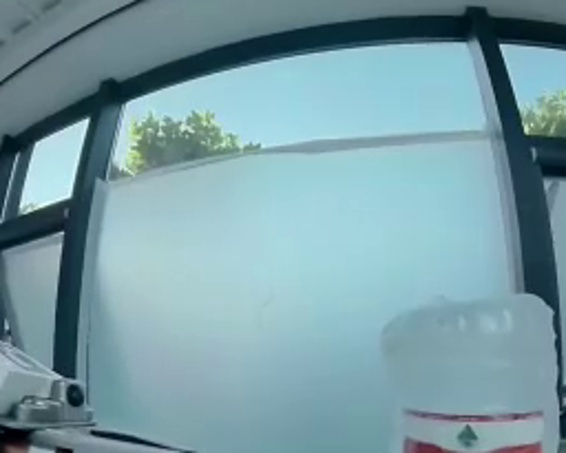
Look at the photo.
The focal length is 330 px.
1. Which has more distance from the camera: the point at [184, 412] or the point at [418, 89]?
point at [418, 89]
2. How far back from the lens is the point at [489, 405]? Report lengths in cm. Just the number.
32.3
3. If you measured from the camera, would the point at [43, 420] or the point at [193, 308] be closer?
point at [43, 420]
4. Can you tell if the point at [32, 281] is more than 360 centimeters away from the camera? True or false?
False.
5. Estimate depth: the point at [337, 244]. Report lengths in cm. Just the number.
108.6
